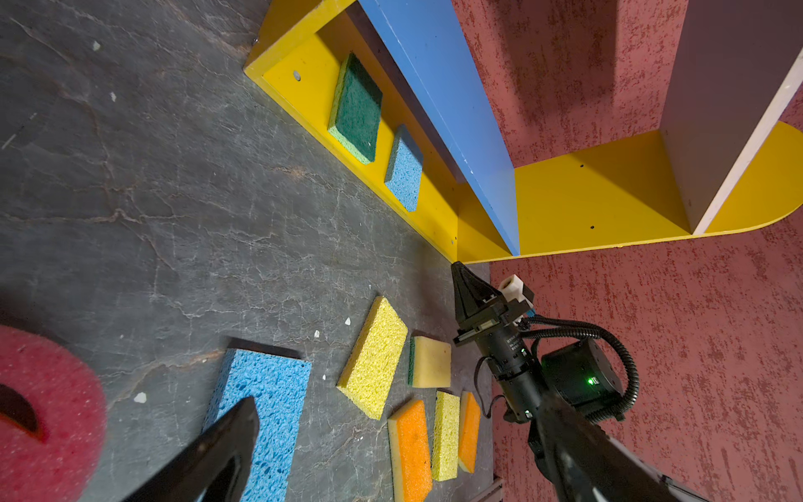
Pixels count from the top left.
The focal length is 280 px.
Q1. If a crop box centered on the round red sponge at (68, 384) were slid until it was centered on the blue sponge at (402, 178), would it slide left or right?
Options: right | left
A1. right

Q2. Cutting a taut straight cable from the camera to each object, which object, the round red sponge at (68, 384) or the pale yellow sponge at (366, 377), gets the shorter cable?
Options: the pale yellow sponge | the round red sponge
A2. the round red sponge

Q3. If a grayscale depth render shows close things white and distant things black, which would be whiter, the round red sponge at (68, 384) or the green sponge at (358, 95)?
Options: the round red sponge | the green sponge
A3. the round red sponge

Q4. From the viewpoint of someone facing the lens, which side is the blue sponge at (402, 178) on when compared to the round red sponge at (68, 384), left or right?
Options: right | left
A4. left

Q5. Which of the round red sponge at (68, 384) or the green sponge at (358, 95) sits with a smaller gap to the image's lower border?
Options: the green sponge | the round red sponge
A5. the round red sponge

